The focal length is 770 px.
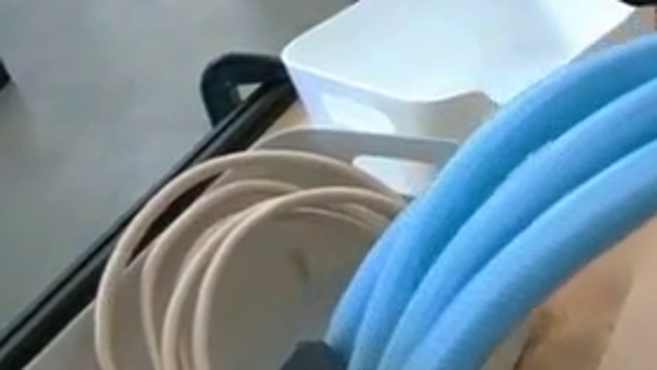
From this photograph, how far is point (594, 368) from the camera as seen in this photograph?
30.9 centimetres

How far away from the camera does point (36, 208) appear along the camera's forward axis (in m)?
2.308

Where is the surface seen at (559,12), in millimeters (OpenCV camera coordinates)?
(149, -110, 508)

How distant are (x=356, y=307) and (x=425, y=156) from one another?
0.807 ft

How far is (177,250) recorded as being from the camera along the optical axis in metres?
0.316

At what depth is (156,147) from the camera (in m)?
2.419

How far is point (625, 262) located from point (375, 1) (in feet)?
0.738

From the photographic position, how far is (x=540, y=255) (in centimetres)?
8.2

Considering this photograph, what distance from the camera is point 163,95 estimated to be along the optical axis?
271.1 cm

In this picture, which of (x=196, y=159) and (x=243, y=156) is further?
(x=196, y=159)

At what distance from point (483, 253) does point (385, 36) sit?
410 millimetres

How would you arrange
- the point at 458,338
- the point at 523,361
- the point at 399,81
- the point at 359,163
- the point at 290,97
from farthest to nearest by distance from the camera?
the point at 290,97
the point at 399,81
the point at 359,163
the point at 523,361
the point at 458,338

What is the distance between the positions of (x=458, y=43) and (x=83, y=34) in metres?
3.163

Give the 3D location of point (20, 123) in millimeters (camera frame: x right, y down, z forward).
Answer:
(-1148, -225, 2837)

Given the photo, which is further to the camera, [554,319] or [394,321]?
[554,319]

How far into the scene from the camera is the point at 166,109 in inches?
103.14

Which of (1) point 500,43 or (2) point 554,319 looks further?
(1) point 500,43

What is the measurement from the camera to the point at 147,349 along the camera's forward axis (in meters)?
0.296

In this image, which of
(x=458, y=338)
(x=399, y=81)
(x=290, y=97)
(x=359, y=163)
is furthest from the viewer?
(x=290, y=97)

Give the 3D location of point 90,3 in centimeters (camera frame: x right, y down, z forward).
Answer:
(-115.1, -87.0, 374.2)

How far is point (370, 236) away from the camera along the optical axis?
1.215 ft

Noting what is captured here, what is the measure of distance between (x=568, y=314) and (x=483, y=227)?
0.883 feet
